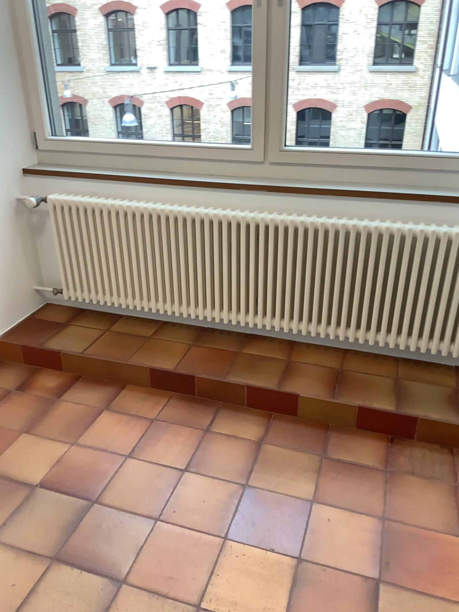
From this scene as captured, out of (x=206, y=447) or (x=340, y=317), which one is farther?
(x=340, y=317)

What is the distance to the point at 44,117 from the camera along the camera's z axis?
2.77 meters

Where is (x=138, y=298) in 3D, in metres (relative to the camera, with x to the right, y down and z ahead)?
(-0.50, -0.04, 2.79)

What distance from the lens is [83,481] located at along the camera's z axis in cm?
196

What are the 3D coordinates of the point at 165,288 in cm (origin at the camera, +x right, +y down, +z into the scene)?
(-34, -9, 270)

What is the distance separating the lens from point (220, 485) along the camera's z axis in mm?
1943

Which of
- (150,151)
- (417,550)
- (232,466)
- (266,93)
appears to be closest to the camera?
(417,550)

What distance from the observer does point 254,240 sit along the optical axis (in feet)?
7.99

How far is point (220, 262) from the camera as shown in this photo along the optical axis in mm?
2526

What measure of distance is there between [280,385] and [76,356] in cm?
105

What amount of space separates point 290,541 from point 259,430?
57 centimetres

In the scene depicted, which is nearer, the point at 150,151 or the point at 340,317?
the point at 340,317

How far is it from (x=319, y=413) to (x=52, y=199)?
1.75 m

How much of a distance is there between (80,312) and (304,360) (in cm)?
135

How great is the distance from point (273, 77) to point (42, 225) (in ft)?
4.95

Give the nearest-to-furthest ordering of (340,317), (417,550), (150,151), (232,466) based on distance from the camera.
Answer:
1. (417,550)
2. (232,466)
3. (340,317)
4. (150,151)

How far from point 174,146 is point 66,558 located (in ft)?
6.29

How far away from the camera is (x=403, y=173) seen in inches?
89.0

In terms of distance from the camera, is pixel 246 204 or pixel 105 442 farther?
pixel 246 204

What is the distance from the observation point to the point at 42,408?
2375 mm

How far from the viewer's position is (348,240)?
2.31m

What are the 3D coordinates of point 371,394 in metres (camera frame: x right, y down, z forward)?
(0.63, 0.39, 2.26)

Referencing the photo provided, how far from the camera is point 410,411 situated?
2.15 m
